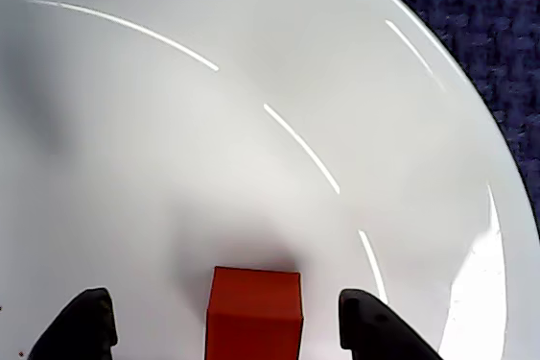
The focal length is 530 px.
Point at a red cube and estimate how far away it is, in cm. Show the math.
Position in the image: (255, 318)
Edge pixels: (207, 327), (301, 334)
Span in the image = sqrt((301 - 207)^2 + (334 - 327)^2) = 94 px
Real span ≈ 2.1 cm
Distance from the camera = focal length * real span / span in the image = 530 * 2.1 / 94 = 11.8 cm
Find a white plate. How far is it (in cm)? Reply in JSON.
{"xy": [259, 119], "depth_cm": 12.5}
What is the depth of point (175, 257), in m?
0.14
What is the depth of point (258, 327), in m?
0.12
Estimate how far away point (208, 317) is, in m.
0.12
